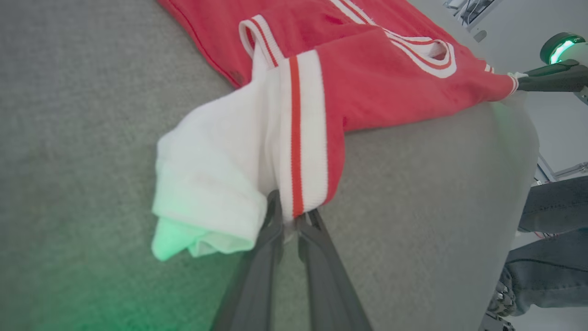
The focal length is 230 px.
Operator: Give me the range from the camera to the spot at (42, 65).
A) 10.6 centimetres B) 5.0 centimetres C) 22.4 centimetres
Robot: A
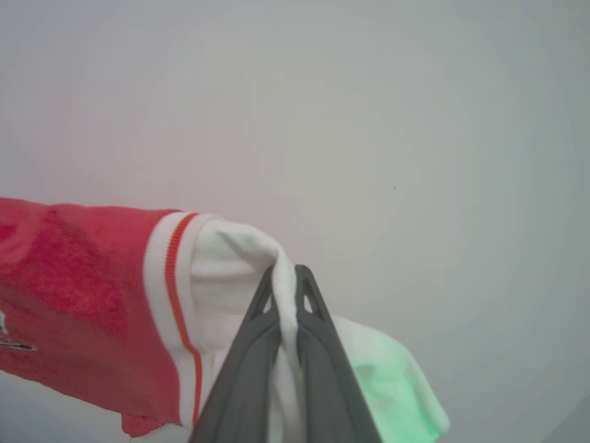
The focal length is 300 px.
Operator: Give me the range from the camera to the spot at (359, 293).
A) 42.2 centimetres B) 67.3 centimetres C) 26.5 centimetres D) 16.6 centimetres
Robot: C
